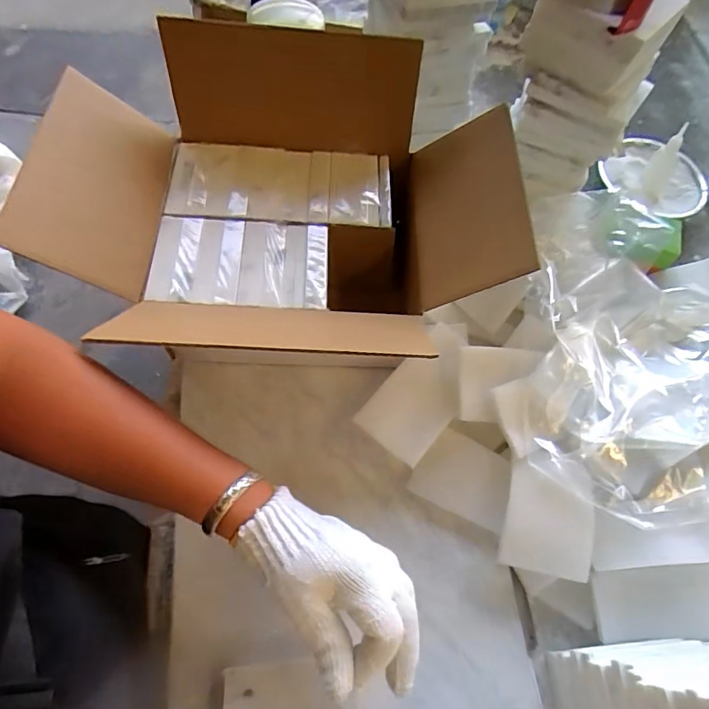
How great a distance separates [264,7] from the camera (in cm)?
60.2

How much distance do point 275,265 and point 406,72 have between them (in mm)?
233

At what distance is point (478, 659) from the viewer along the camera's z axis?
405 mm

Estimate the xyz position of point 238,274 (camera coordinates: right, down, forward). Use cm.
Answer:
(-11.0, -7.6, 46.9)

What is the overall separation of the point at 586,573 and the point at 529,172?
0.433 m

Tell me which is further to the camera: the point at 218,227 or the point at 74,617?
the point at 218,227

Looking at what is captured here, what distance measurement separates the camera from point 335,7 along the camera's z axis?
762 mm

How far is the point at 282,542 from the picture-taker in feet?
1.062

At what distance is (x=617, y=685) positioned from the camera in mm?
326

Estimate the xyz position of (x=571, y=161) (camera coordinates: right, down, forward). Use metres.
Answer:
(0.238, -0.210, 0.531)

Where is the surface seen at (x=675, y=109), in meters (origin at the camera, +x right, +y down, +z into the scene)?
(0.517, -0.394, 0.778)

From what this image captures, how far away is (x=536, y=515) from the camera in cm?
42.9

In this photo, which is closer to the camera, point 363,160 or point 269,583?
point 269,583

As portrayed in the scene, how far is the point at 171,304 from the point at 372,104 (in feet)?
0.978

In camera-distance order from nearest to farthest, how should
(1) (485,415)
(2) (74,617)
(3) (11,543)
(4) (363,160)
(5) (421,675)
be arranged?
1. (3) (11,543)
2. (2) (74,617)
3. (5) (421,675)
4. (1) (485,415)
5. (4) (363,160)

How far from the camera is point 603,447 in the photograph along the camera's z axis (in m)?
0.441

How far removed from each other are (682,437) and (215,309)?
0.448m

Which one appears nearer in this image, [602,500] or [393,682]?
[393,682]

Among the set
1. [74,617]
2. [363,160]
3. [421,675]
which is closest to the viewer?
[74,617]

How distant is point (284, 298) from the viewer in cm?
45.7

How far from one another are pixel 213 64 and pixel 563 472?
0.517 metres

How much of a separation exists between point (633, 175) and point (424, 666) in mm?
664

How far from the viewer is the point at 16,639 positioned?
0.271m
